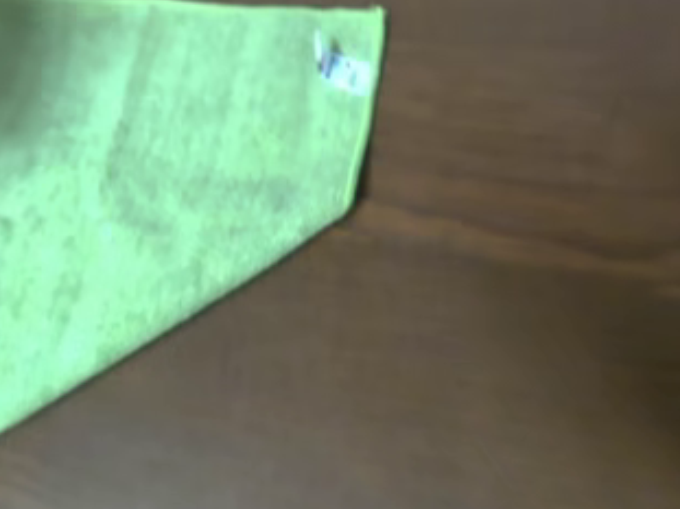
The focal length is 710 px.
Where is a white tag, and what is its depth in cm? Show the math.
Pixel: (348, 73)
Endpoints: (314, 51), (370, 86)
Size in the image = sqrt((370 - 314)^2 + (86 - 51)^2) = 66 px
True size: about 3.9 cm
Distance from the camera = focal length * true size / size in the image = 710 * 3.9 / 66 = 42.0 cm
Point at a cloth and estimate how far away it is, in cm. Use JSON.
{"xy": [110, 143], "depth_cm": 39.8}
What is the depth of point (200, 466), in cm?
34.0
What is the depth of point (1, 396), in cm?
36.0
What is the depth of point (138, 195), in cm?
38.5
